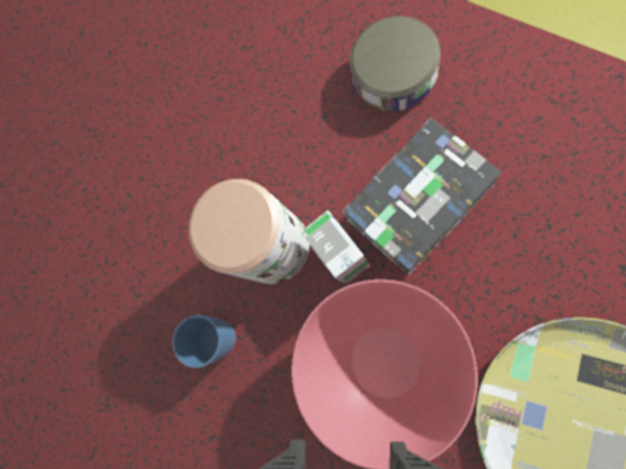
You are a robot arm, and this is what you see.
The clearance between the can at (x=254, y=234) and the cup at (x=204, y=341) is 4.7 cm.
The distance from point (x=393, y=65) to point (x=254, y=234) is 21.6 cm.
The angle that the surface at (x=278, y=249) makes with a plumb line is 1 degree.
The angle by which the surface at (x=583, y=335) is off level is 15 degrees.
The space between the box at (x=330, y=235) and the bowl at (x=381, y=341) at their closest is 1.2 cm.
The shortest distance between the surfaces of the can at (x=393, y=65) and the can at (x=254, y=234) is 13.6 cm.
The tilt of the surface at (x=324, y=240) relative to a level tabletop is 0 degrees.
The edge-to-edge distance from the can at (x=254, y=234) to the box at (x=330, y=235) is 0.7 cm.
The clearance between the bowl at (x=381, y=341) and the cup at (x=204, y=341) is 7.7 cm.
